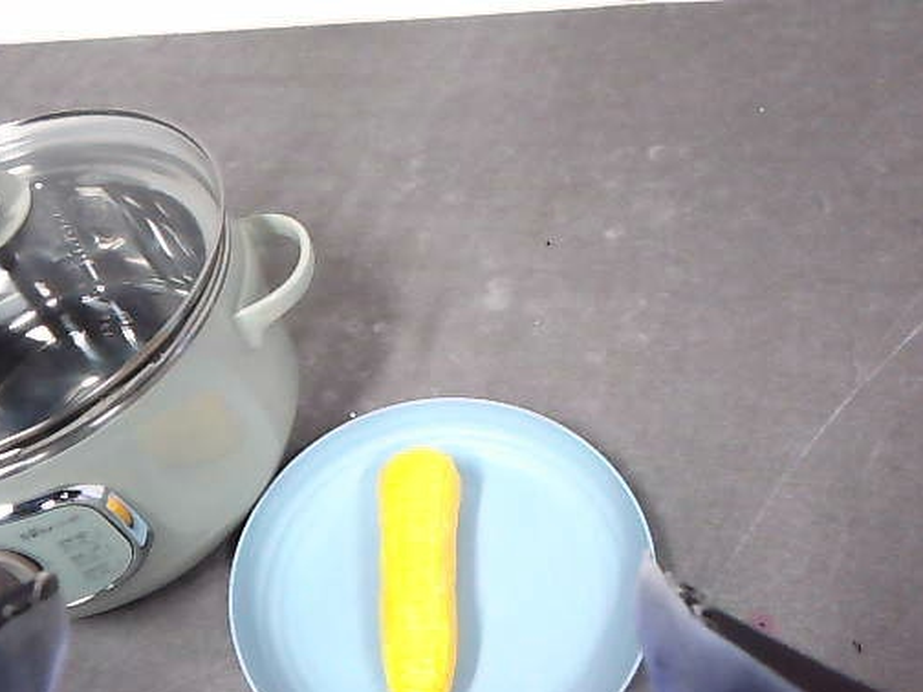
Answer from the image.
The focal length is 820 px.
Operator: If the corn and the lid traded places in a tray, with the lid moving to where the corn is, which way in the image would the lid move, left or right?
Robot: Right
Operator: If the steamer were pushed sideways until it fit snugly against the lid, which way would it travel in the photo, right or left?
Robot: Left
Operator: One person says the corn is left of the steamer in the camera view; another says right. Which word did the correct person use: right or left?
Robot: Right
